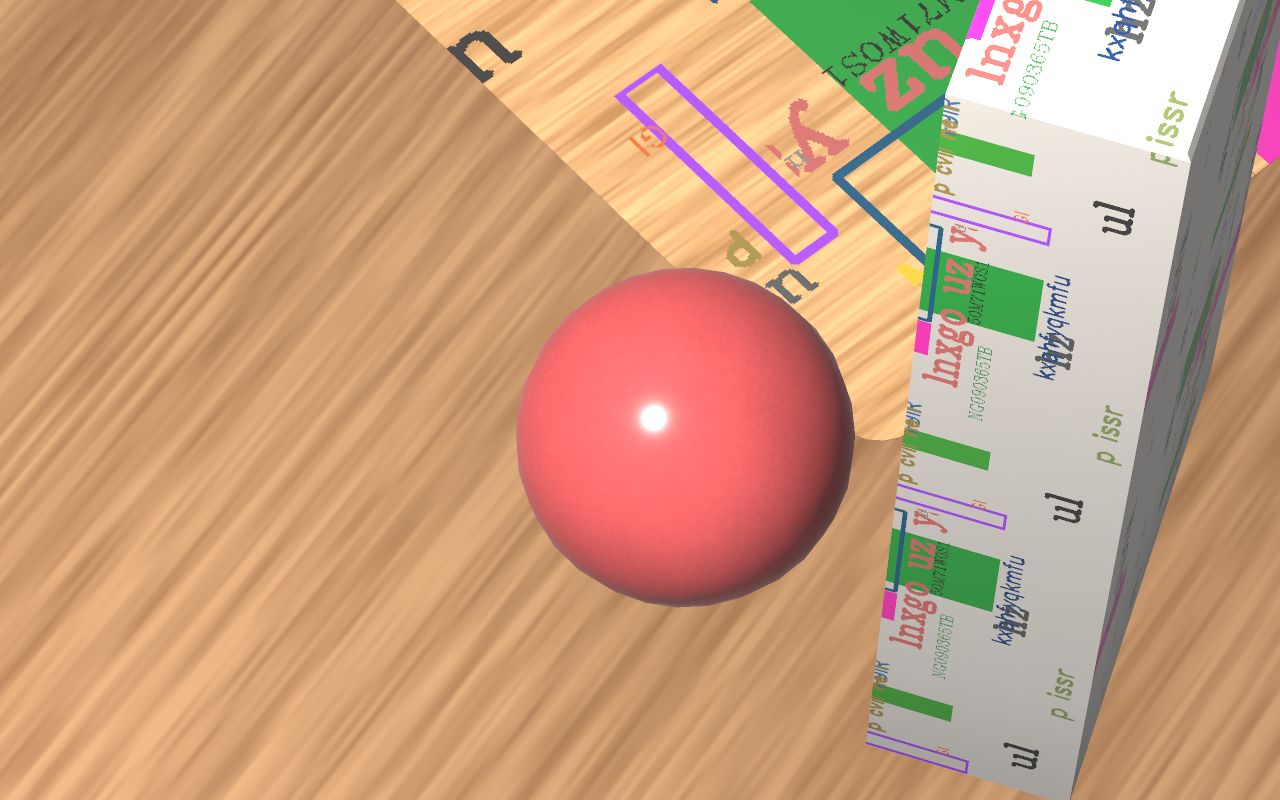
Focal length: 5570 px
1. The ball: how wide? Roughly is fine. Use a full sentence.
In reality, the ball is 6 cm wide.
